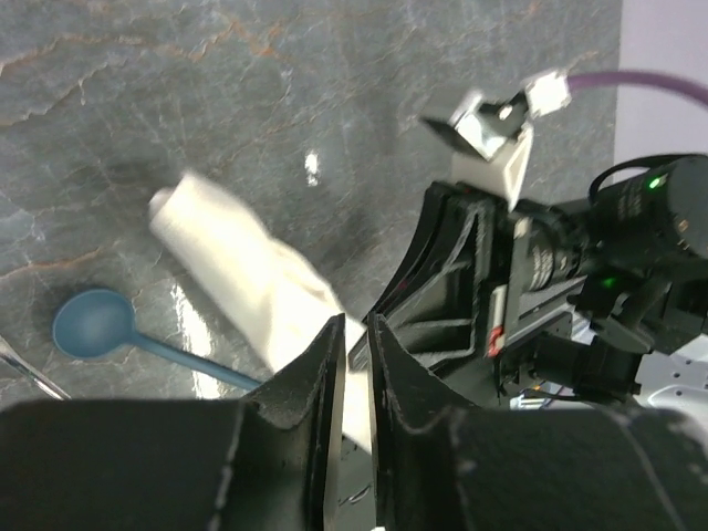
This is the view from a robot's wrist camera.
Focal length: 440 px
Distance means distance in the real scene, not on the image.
The distance of point <383, 226> from point <142, 350> is about 215 millimetres.
Measured point to point, point <73, 153> and point <251, 195> are 106 millimetres apart.
Weighing point <251, 195> against point <383, 226> for camera distance, the nearer is point <251, 195>.
The camera is separated from point <142, 350> by 267 millimetres.
The estimated distance from point <665, 319> to point <24, 304> is 393 millimetres.
How much farther point <665, 319> is than point <24, 304> from the camera: 70 millimetres.
Looking through the camera, point <159, 159> is about 258 millimetres away.
